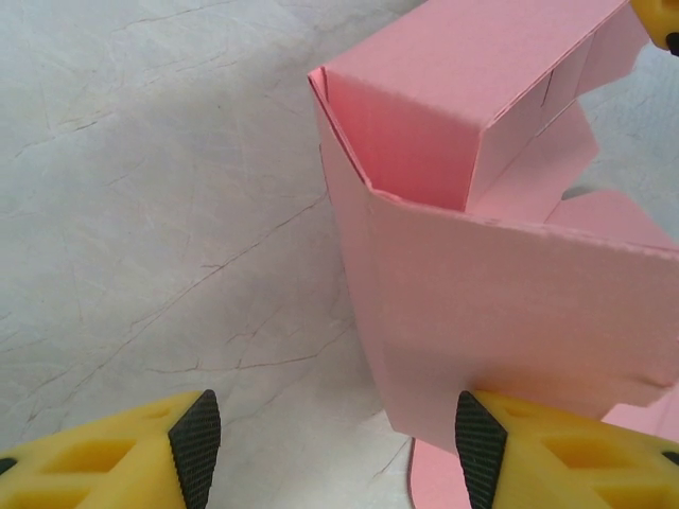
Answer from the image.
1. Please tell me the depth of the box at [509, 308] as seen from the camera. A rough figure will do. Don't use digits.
Seven centimetres
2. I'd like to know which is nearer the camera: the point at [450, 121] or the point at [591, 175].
The point at [450, 121]
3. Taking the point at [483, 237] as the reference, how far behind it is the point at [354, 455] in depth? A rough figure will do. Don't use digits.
Nine centimetres
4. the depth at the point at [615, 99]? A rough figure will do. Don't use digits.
Thirty-one centimetres
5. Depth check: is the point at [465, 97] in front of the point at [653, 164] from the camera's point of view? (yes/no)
Yes
